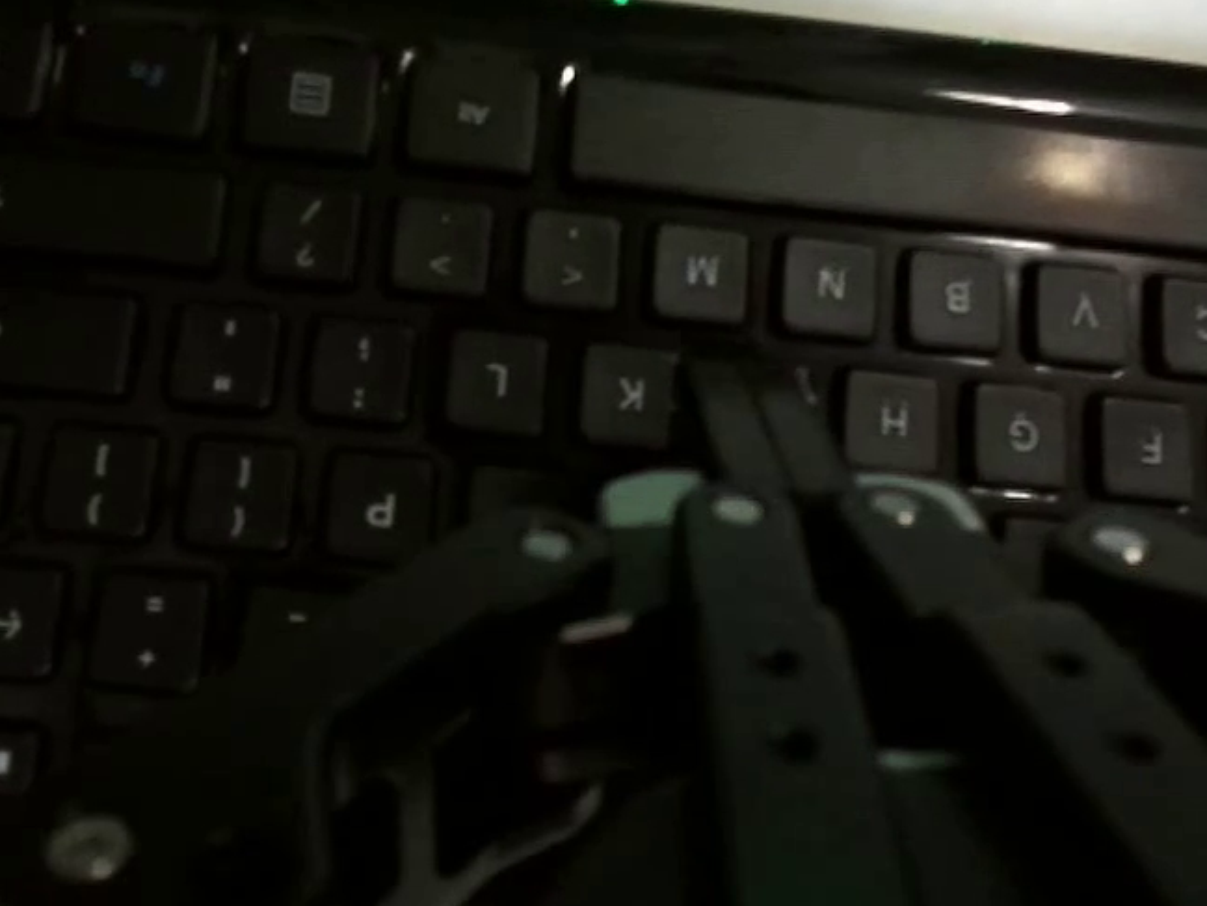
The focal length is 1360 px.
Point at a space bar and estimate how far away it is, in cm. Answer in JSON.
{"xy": [679, 140], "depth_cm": 20.1}
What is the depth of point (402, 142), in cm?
19.8
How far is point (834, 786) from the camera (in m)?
0.08
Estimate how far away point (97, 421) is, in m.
0.19
